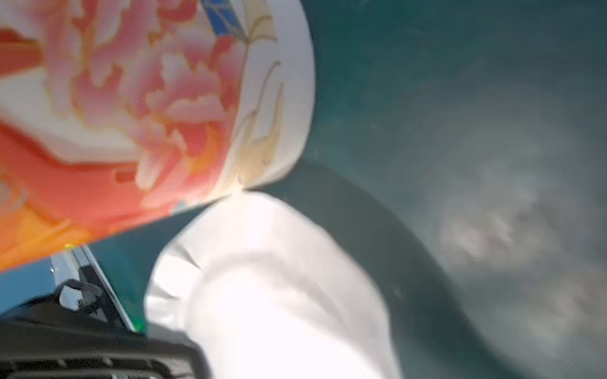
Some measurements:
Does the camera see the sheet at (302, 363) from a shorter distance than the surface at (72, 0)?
No.

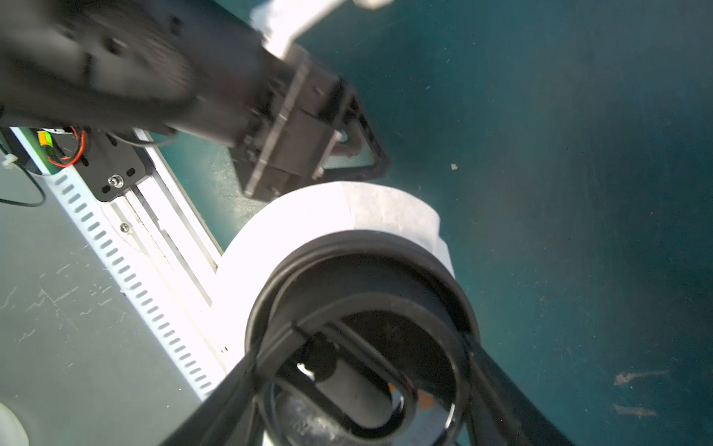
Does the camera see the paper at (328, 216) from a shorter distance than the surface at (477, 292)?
Yes.

